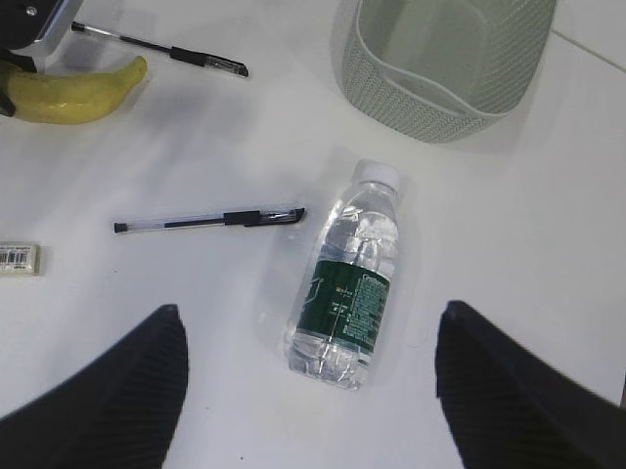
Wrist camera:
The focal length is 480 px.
> Camera-to-spot at (x=407, y=43) range? Round it.
That's 48 centimetres.
> Distance of the spot at (x=433, y=257) relative to the spot at (x=549, y=425)? Round it.
Around 37 centimetres.
> What's the depth of the spot at (x=549, y=425) in this frame? Round it.
About 7 centimetres from the camera.
> Who's farther from the camera here, the spot at (x=513, y=297) or the spot at (x=548, y=70)?
The spot at (x=548, y=70), it's more distant.
